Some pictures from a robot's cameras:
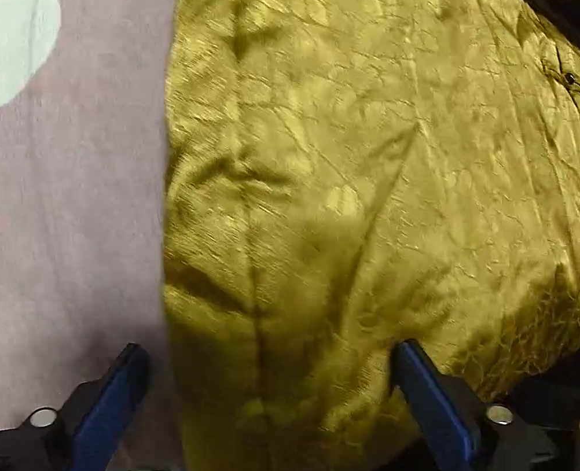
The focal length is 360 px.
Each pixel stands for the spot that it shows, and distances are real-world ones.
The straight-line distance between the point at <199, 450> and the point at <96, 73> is one hundred thirty-eight millimetres.
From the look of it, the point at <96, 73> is one hundred one millimetres from the camera.
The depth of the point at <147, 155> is one hundred nine millimetres.
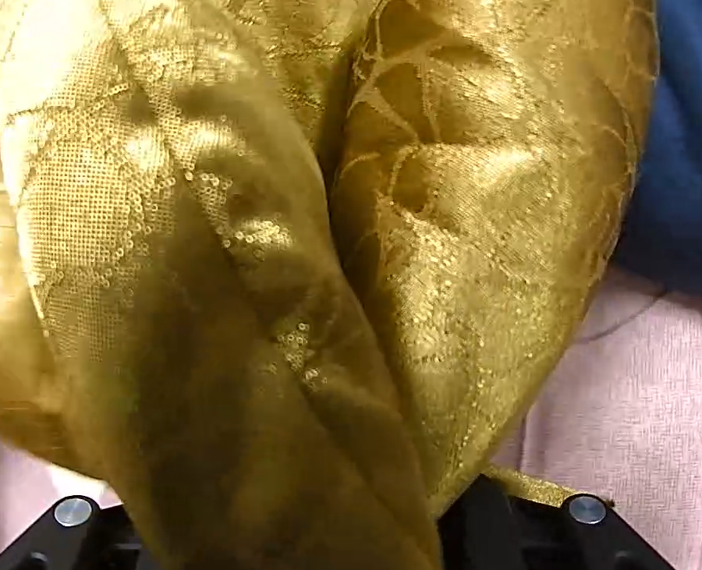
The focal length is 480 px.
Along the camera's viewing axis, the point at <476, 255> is seventy-four millimetres out.
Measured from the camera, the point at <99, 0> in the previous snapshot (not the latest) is one hundred millimetres away.
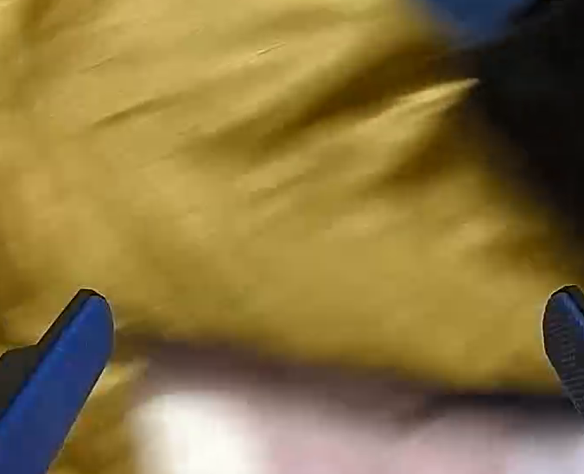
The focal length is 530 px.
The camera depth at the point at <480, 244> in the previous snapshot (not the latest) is seventy-four millimetres.
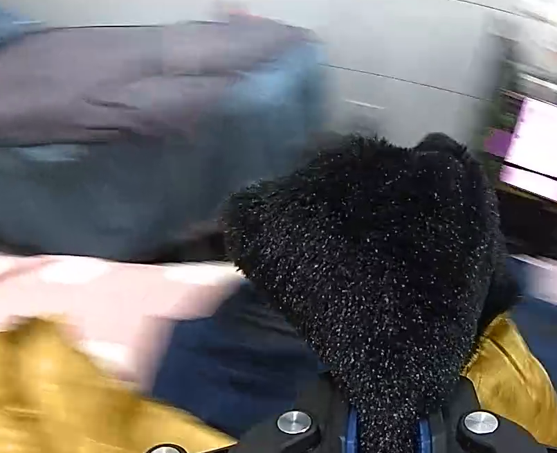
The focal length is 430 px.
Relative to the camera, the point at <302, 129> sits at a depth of one thousand three hundred twenty-five millimetres.
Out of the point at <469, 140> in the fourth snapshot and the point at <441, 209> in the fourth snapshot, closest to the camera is the point at <441, 209> in the fourth snapshot.
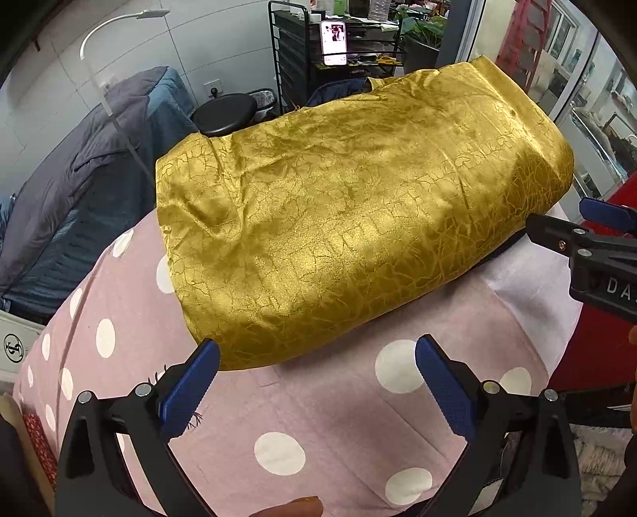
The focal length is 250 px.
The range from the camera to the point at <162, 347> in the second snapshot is fifty-four millimetres.
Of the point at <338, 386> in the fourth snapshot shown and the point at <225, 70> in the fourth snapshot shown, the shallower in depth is the point at <338, 386> in the fourth snapshot shown.
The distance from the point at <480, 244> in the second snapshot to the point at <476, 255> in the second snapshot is two millimetres.
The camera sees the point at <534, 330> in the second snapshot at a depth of seventy-six millimetres.
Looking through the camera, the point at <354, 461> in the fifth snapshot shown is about two hundred thirty-seven millimetres away.
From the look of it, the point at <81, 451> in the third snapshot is two hundred twelve millimetres from the camera.
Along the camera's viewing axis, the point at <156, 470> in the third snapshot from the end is two hundred eighteen millimetres out.
